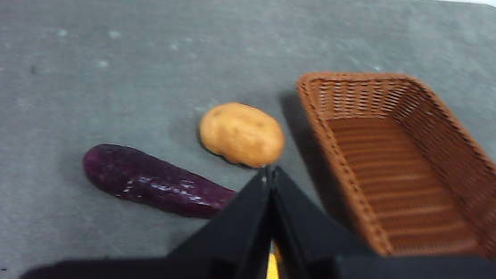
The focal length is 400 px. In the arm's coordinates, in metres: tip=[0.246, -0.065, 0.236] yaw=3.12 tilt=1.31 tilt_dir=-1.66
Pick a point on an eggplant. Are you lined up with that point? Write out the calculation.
Eggplant: pixel (152, 181)
Spot straight below the gripper: below the picture
Offset right in the picture ~ -0.061 m
Offset up in the picture ~ 0.157 m
Picture right, in the arm's axes = (cos(yaw), sin(yaw)) = (cos(3.12), sin(3.12)) = (-1.000, 0.022)
Picture up, in the arm's axes = (-sin(yaw), cos(yaw)) = (-0.022, -1.000)
Move = offset right * picture right + offset up * picture up = -0.061 * (-1.000, 0.022) + 0.157 * (-0.022, -1.000) = (0.058, -0.158) m
Target = tip + move = (0.246, -0.065) + (0.058, -0.158) = (0.304, -0.223) m
Length of the move = sqrt(0.058**2 + (-0.158)**2) = 0.168 m
Lined up (within 0.02 m)? 0.168 >= 0.02, so no
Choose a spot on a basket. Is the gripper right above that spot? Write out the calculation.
Basket: pixel (406, 160)
Spot straight below the gripper: below the picture
Offset right in the picture ~ 0.225 m
Offset up in the picture ~ 0.270 m
Picture right, in the arm's axes = (cos(yaw), sin(yaw)) = (cos(3.12), sin(3.12)) = (-1.000, 0.022)
Picture up, in the arm's axes = (-sin(yaw), cos(yaw)) = (-0.022, -1.000)
Move = offset right * picture right + offset up * picture up = 0.225 * (-1.000, 0.022) + 0.270 * (-0.022, -1.000) = (-0.231, -0.265) m
Target = tip + move = (0.246, -0.065) + (-0.231, -0.265) = (0.015, -0.330) m
Length of the move = sqrt((-0.231)**2 + (-0.265)**2) = 0.352 m
Lined up (within 0.02 m)? 0.352 >= 0.02, so no
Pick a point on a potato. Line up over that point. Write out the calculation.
Potato: pixel (241, 134)
Spot straight below the gripper: below the picture
Offset right in the picture ~ 0.011 m
Offset up in the picture ~ 0.218 m
Picture right, in the arm's axes = (cos(yaw), sin(yaw)) = (cos(3.12), sin(3.12)) = (-1.000, 0.022)
Picture up, in the arm's axes = (-sin(yaw), cos(yaw)) = (-0.022, -1.000)
Move = offset right * picture right + offset up * picture up = 0.011 * (-1.000, 0.022) + 0.218 * (-0.022, -1.000) = (-0.016, -0.218) m
Target = tip + move = (0.246, -0.065) + (-0.016, -0.218) = (0.230, -0.283) m
Length of the move = sqrt((-0.016)**2 + (-0.218)**2) = 0.219 m
Lined up before moving (within 0.02 m)? 0.219 >= 0.02, so no
